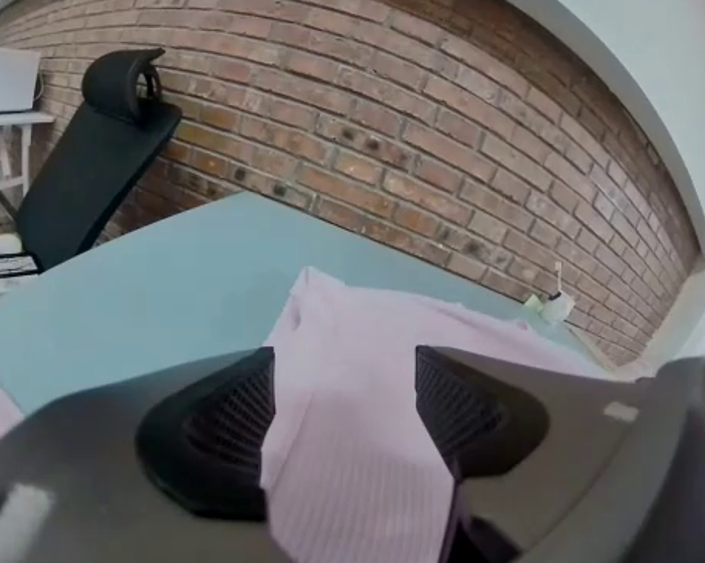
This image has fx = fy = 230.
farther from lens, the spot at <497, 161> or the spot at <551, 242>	the spot at <551, 242>
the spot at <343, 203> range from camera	522 mm
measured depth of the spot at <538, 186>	479 mm
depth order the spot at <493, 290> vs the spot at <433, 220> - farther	the spot at <493, 290>
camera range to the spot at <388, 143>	452 mm
